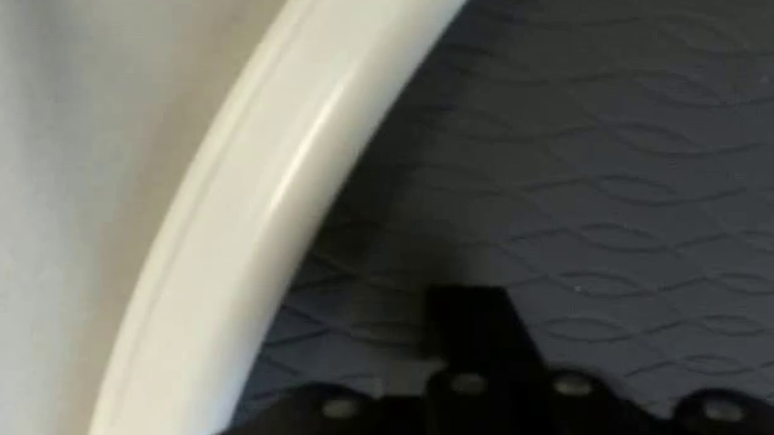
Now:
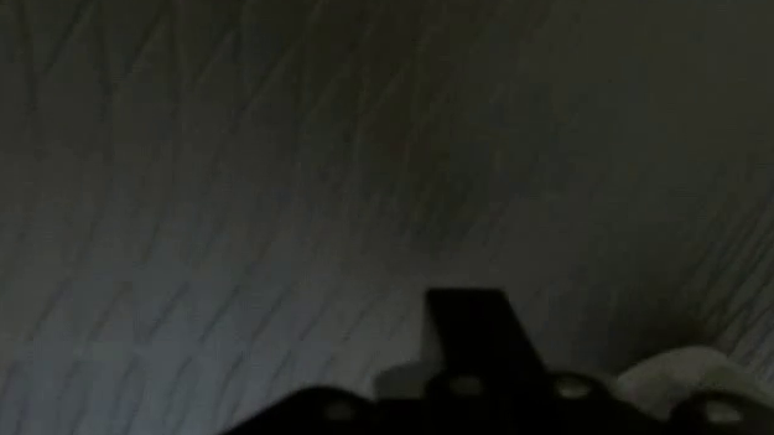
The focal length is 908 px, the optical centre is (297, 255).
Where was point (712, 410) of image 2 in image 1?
on the gripper
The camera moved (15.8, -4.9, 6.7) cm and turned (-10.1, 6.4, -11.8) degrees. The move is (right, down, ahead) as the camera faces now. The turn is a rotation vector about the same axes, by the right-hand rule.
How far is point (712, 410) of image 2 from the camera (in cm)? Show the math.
In image 1: it moves with the camera, so can't triangulate
Depth ≈ 12.0 cm
